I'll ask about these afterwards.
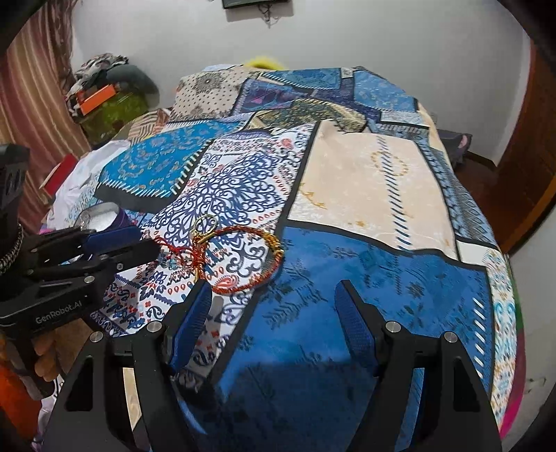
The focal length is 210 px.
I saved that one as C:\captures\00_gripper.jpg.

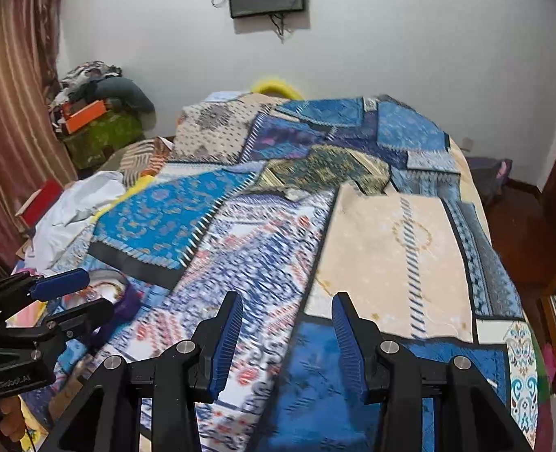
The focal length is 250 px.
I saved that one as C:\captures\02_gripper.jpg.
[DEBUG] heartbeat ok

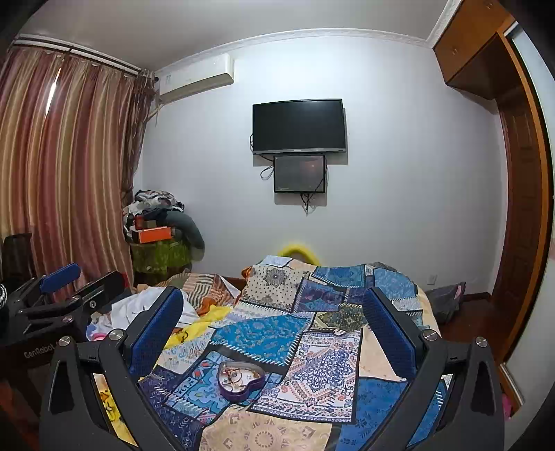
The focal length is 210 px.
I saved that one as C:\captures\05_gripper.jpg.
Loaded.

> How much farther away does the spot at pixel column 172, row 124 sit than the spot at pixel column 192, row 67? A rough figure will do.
32 cm
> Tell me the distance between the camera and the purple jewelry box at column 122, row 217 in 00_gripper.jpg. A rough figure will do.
21 cm
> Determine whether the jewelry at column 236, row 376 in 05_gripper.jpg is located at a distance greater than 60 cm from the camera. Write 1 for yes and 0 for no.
0
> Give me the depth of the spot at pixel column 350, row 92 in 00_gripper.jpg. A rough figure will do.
51 cm
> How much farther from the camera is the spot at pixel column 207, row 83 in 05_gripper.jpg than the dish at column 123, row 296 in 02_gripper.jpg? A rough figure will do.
139 cm
